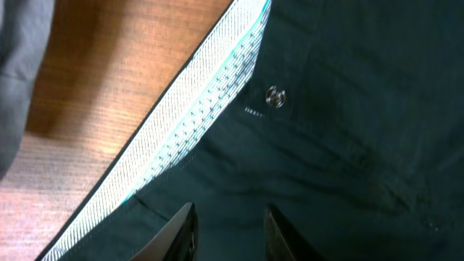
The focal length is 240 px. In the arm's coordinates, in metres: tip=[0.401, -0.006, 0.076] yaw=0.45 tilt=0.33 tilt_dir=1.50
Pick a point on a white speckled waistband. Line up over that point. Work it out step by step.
White speckled waistband: pixel (196, 123)
Spot straight below the gripper: (211, 155)
Offset right in the picture ~ -0.012 m
Offset up in the picture ~ 0.024 m
Picture right, in the arm's axes = (cos(yaw), sin(yaw)) = (cos(0.45), sin(0.45)) = (0.900, 0.435)
Picture up, in the arm's axes = (-sin(yaw), cos(yaw)) = (-0.435, 0.900)
Move = offset right * picture right + offset up * picture up = -0.012 * (0.900, 0.435) + 0.024 * (-0.435, 0.900) = (-0.021, 0.016) m
Goal = tip + move = (0.401, -0.006) + (-0.021, 0.016) = (0.380, 0.010) m
Distance to move = sqrt((-0.021)**2 + 0.016**2) = 0.026 m
Lined up before the move (within 0.02 m)? 0.026 >= 0.02, so no
